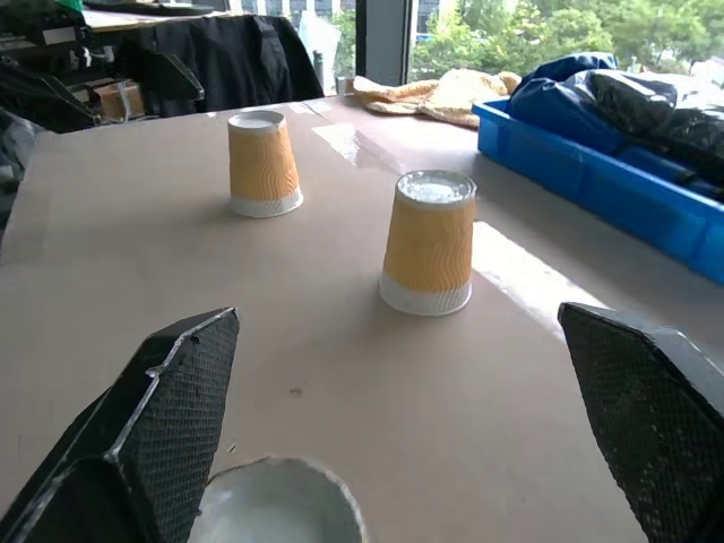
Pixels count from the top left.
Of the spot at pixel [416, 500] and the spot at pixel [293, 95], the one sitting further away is the spot at pixel [293, 95].
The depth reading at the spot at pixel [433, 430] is 9 in.
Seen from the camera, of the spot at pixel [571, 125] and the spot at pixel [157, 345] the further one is the spot at pixel [571, 125].
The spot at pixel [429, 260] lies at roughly 12 in from the camera.
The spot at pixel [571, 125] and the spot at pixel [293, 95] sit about 35 in from each other.
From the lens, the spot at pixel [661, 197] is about 14 in away.
